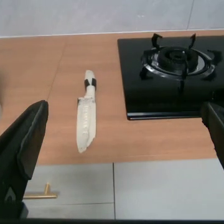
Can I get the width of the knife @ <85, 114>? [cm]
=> Looks like 3.7 cm.
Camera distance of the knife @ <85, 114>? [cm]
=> 39.4 cm.
